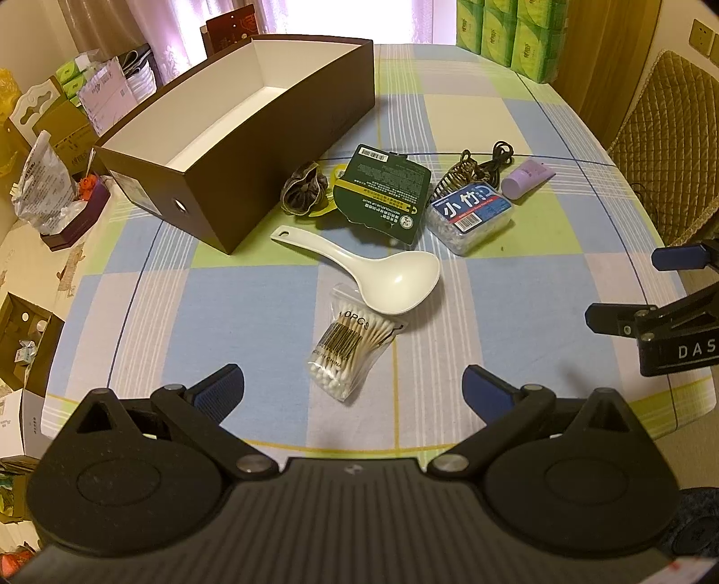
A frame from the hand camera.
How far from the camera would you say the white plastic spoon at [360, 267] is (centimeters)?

30.6 centimetres

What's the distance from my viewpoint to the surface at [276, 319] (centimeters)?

30.1 centimetres

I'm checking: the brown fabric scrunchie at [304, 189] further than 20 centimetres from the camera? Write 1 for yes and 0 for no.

1

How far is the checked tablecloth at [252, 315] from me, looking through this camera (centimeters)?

30.5 centimetres

